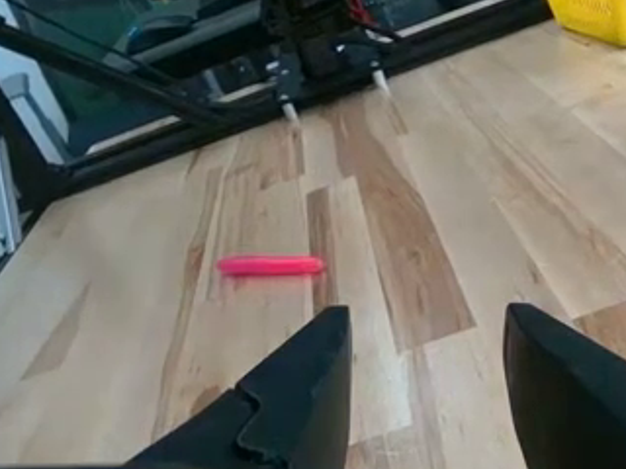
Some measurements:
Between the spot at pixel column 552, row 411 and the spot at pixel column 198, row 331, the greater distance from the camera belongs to the spot at pixel column 198, row 331.
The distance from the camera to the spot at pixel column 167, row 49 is 103.1 cm.
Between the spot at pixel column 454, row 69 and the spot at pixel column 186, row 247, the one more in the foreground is the spot at pixel column 186, row 247.
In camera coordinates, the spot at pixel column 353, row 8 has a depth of 75.1 cm.
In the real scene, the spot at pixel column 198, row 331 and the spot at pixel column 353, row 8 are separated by 48.3 cm, point to point.
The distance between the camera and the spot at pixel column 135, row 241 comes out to 58.8 cm.
